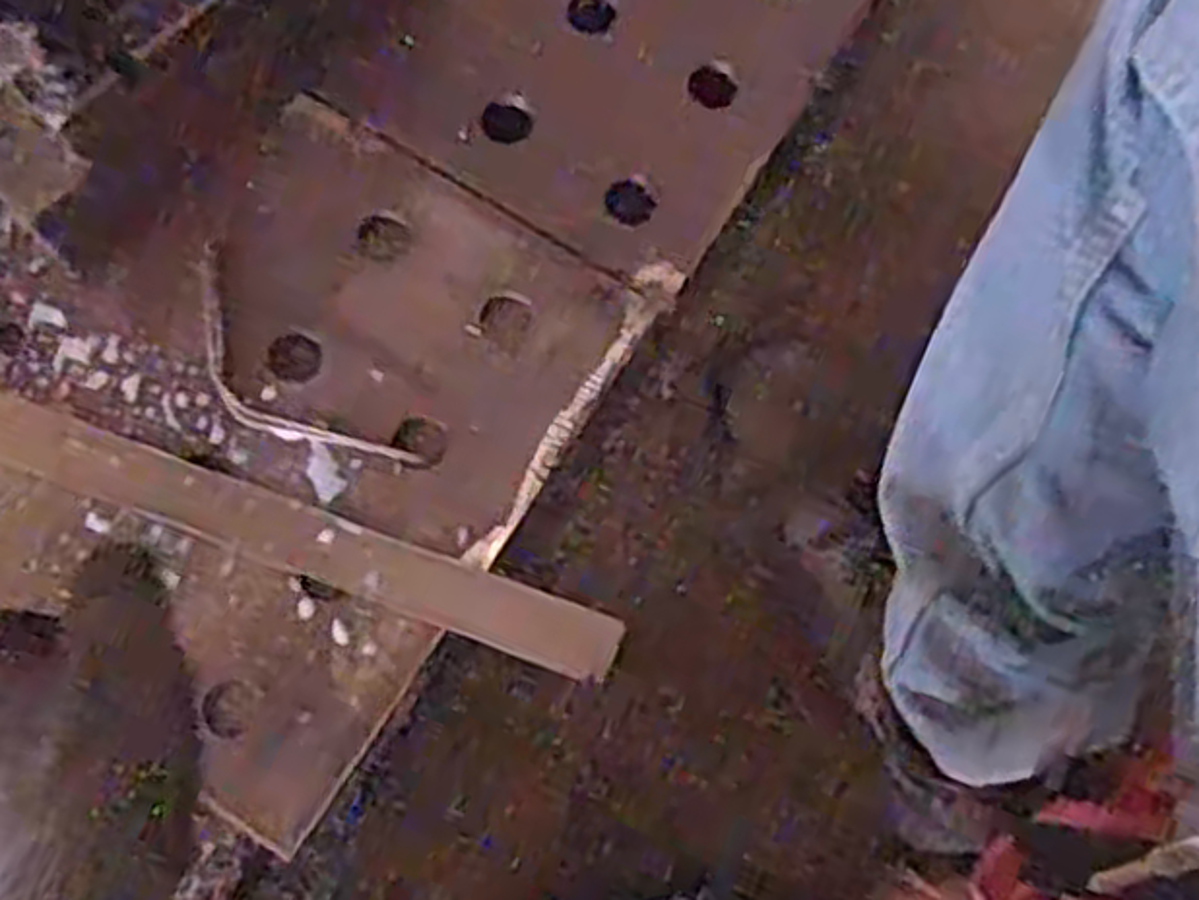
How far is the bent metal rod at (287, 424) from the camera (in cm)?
62.3
